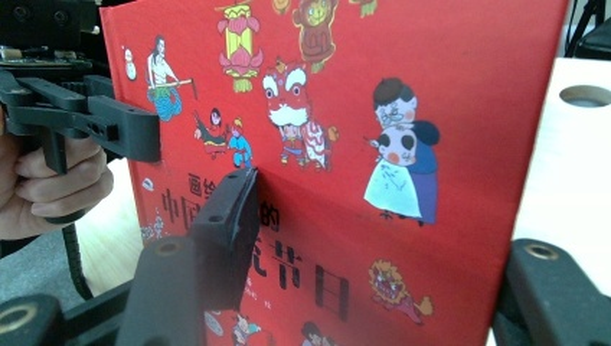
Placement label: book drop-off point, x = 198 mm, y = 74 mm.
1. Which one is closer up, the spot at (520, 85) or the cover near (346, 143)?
spot at (520, 85)
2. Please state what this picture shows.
The picture shows a red book with colorful illustrations and Chinese characters on its cover, viewed close up with black gripper parts around it.
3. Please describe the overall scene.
A red book cover with Chinese characters and cartoon-style figures fills most of the view. Black gripper parts appear along the lower edge, while a hand holding another black device is visible at the left. A pale surface with a round, dark opening can be seen at the right.
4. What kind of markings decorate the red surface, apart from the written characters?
Colorful cartoon-style illustrations
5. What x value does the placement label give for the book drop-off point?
198 mm
